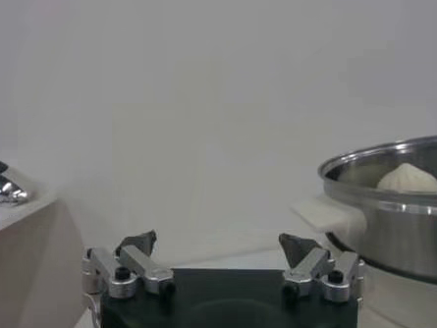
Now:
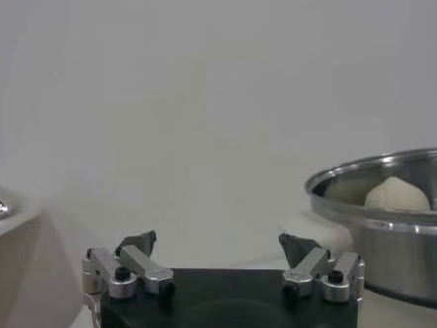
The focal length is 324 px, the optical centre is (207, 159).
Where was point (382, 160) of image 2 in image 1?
[395, 147]
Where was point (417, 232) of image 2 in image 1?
[430, 213]
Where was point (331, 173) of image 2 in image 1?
[344, 159]
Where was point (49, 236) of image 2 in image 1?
[65, 221]
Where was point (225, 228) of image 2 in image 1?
[236, 215]
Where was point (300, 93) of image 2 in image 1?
[313, 82]
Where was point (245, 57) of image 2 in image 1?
[258, 45]
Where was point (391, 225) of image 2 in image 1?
[404, 207]
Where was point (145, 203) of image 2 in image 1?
[159, 190]
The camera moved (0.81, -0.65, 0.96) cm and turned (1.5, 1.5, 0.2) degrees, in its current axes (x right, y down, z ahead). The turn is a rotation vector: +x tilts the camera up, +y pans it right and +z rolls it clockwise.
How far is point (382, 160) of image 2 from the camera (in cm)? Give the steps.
Same point in image 1: (395, 147)
Lens distortion: small
Without the rotation = (395, 147) rotated by (-1.5, -1.5, -0.2) degrees = (384, 155)
Parallax in y = 155 - 160 = -5 px, too small to triangulate
Depth by eye ≈ 41.7 cm
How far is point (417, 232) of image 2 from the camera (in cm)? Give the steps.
Same point in image 1: (430, 213)
Lens distortion: small
Without the rotation = (430, 213) rotated by (-1.5, -1.5, -0.2) degrees = (419, 220)
Parallax in y = 220 - 232 = -12 px
Pixels from centre = 220 - 159 = 61 px
Depth = (focal length * move down - pixels from centre * move ahead) / parallax = (324 * (-0.65) - 61 * 0.96) / (-12) = (-210.6 - 58.56) / (-12) = -269.16 / (-12) = 22.4 cm
